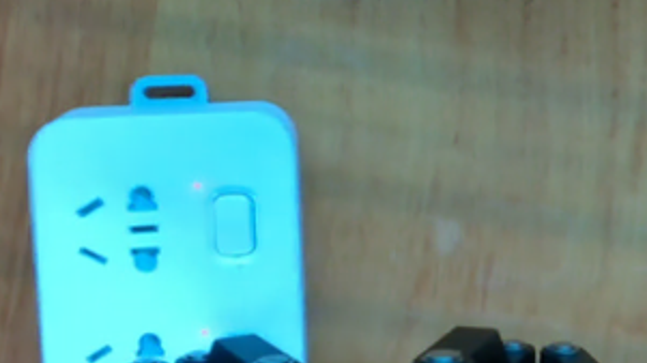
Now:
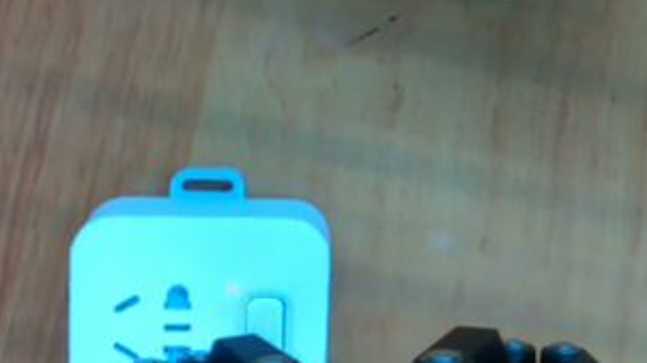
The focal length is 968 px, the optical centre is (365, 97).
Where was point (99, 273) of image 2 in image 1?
[61, 179]
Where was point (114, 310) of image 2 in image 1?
[78, 214]
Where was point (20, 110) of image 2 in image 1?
out of view
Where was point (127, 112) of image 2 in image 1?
[81, 24]
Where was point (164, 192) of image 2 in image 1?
[125, 100]
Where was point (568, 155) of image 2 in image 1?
[535, 41]
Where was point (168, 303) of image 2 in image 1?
[133, 205]
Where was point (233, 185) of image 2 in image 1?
[195, 91]
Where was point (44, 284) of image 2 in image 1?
[10, 204]
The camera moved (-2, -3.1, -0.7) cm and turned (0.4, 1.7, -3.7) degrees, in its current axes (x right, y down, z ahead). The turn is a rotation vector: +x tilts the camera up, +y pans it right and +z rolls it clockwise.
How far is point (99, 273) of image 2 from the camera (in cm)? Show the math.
Match in image 1: (61, 179)
Lens distortion: small
Corrected for the turn = (61, 179) rotated by (-0.4, -1.7, 3.7) degrees = (24, 166)
Disparity in y = 166 - 273 = -107 px
Pixels from centre = 166 - 97 = 69 px
Depth = (focal length · move down - pixels from centre · move ahead) / disparity = (968 · (-3.1) - 69 · (-0.7)) / (-107) = (-3000.8 - (-48.3)) / (-107) = -2952.5 / (-107) = 27.6 cm
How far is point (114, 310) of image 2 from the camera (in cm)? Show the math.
Match in image 1: (78, 214)
Lens distortion: small
Corrected for the turn = (78, 214) rotated by (-0.4, -1.7, 3.7) degrees = (39, 202)
Disparity in y = 202 - 310 = -108 px
Pixels from centre = 202 - 97 = 105 px
Depth = (focal length · move down - pixels from centre · move ahead) / disparity = (968 · (-3.1) - 105 · (-0.7)) / (-108) = (-3000.8 - (-73.5)) / (-108) = -2927.3 / (-108) = 27.1 cm
